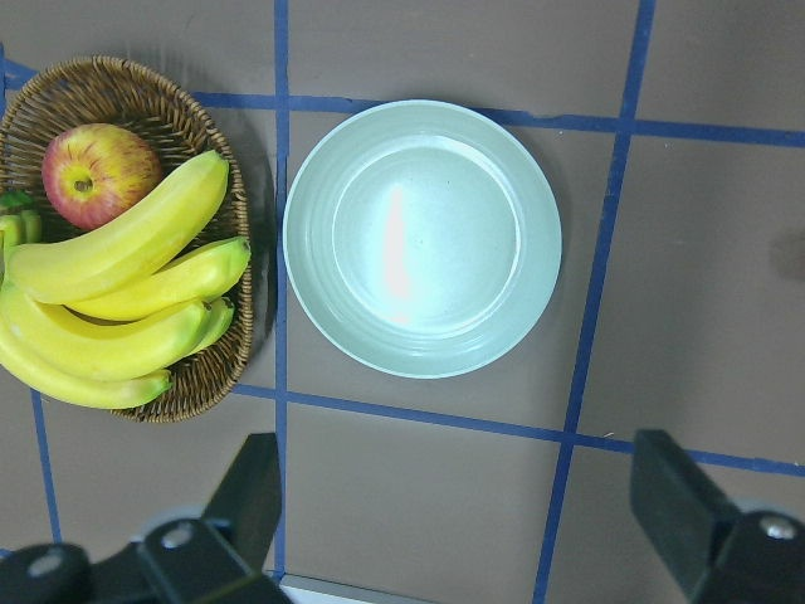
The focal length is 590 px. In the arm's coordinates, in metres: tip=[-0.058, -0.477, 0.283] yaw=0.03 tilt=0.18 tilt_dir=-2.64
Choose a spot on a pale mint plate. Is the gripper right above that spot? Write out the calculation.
Pale mint plate: at (423, 233)
Spot straight below the gripper: (496, 246)
Offset right in the image ≈ -0.053 m
Offset up in the image ≈ 0.009 m
Image right, in the arm's axes = (cos(yaw), sin(yaw)) = (cos(0.03), sin(0.03)) = (1.000, 0.030)
Image up, in the arm's axes = (-sin(yaw), cos(yaw)) = (-0.030, 1.000)
Move = offset right · image right + offset up · image up = -0.053 · (1.000, 0.030) + 0.009 · (-0.030, 1.000) = (-0.053, 0.007) m
New position = tip + move = (-0.058, -0.477) + (-0.053, 0.007) = (-0.111, -0.470) m
Distance to move = √((-0.053)² + 0.007²) = 0.053 m
Lined up (within 0.02 m)? 0.053 ≥ 0.02, so no
